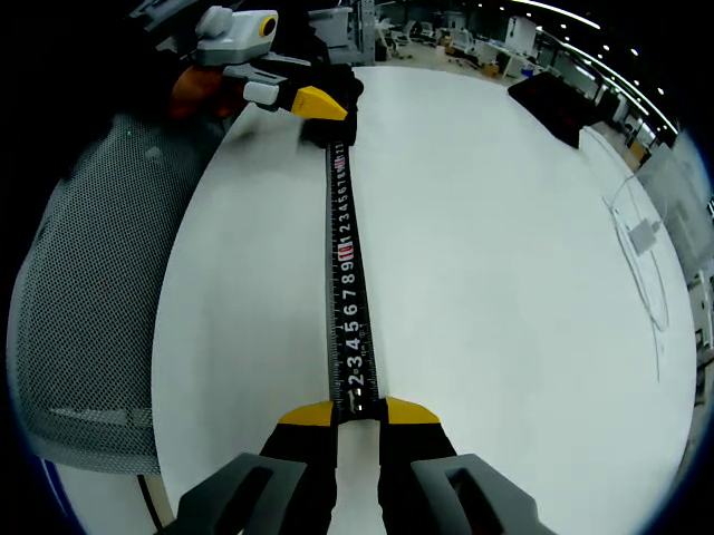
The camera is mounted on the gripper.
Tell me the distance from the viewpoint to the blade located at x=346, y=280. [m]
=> 0.140m
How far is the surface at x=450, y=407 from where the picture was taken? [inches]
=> 4.6in
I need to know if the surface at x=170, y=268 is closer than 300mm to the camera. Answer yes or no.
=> Yes
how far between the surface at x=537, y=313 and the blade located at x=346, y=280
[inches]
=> 5.4in
